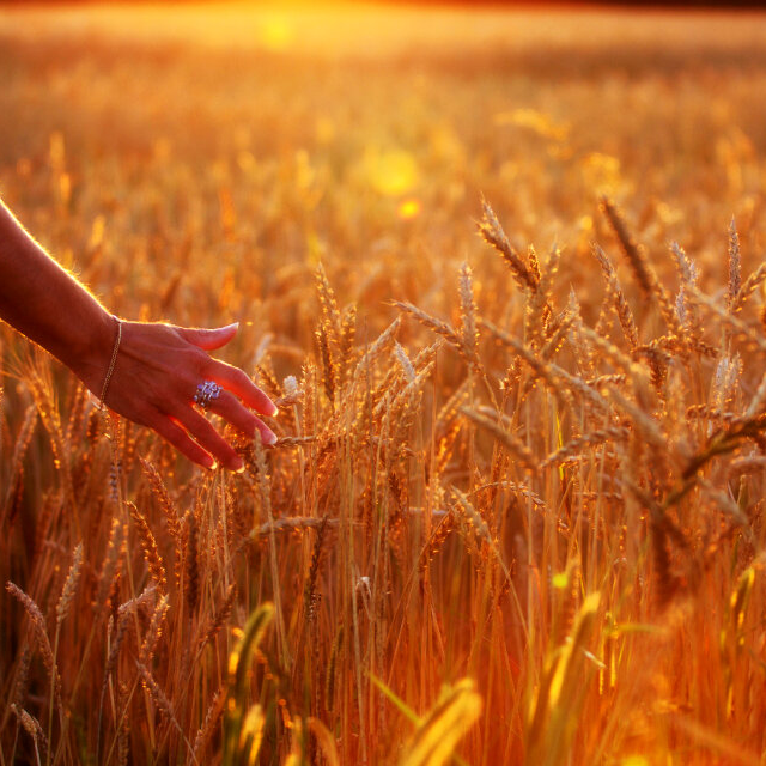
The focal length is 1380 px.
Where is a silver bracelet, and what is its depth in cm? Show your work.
Location: (111, 364)
Endpoints: (102, 406), (121, 320)
Span in pixels = sqrt((121 - 102)^2 + (406 - 320)^2) = 88 px
Physical span ≈ 6.7 cm
Distance = focal length * physical span / span in pixels = 1380 * 6.7 / 88 = 105.1 cm
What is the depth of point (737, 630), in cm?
91.3
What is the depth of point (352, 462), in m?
0.997
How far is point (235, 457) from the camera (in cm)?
104.4
